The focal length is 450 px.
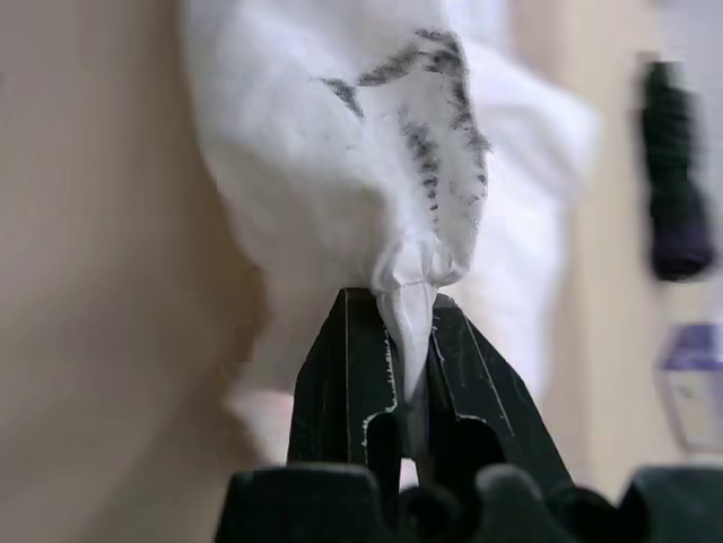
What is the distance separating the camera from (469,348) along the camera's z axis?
0.224 ft

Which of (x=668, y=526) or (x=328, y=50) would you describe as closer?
(x=668, y=526)

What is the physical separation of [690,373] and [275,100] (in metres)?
0.482

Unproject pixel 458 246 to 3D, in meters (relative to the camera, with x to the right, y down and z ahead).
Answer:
(0.017, -0.004, 0.077)

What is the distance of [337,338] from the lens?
0.069 meters

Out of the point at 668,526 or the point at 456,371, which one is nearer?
the point at 668,526

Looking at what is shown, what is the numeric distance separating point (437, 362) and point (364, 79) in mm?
52

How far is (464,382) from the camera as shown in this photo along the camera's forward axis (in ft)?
0.209

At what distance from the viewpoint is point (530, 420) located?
6.1 centimetres

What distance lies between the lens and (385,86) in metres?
0.082

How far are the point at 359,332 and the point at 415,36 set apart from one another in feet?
0.186

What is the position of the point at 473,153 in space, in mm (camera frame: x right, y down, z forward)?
(21, -21, 81)

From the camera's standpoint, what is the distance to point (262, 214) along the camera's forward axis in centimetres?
8.5

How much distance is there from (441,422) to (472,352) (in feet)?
0.038

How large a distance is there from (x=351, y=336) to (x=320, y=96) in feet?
0.139

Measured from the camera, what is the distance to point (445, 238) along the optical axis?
0.077 metres

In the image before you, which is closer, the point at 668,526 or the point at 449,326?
the point at 668,526

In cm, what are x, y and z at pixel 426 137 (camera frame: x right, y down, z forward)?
(1.2, -2.4, 8.1)

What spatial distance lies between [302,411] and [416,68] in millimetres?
64

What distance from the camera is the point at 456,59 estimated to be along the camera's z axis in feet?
0.276

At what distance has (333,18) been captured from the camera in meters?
0.083
